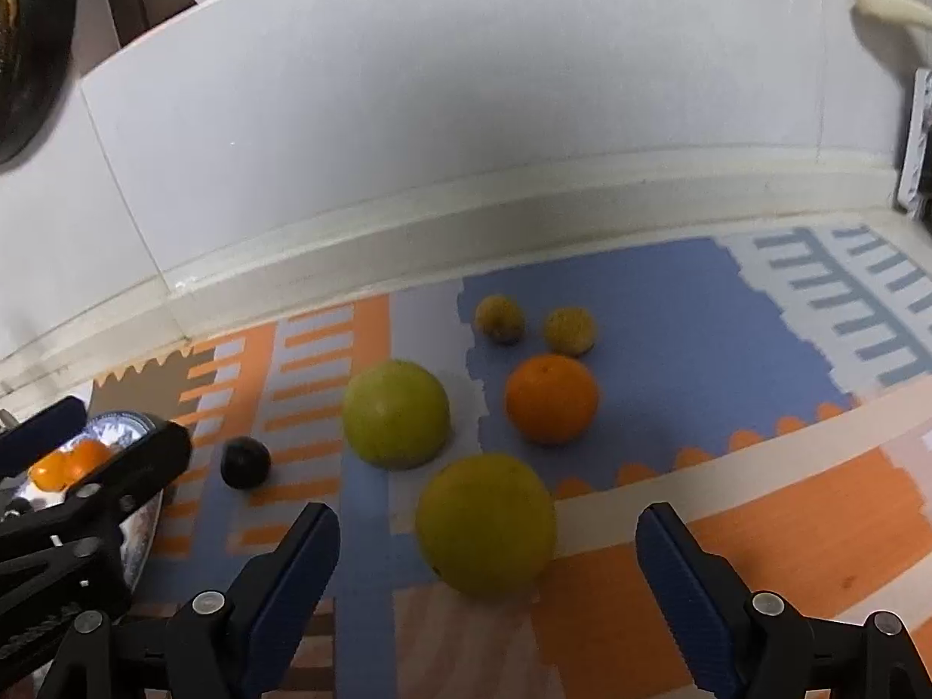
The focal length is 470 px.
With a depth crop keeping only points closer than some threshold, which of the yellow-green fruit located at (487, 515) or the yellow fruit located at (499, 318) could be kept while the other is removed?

the yellow-green fruit

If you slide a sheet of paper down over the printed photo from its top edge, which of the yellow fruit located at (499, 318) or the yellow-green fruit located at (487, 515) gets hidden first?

the yellow fruit

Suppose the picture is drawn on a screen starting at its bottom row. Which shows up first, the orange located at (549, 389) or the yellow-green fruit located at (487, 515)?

the yellow-green fruit

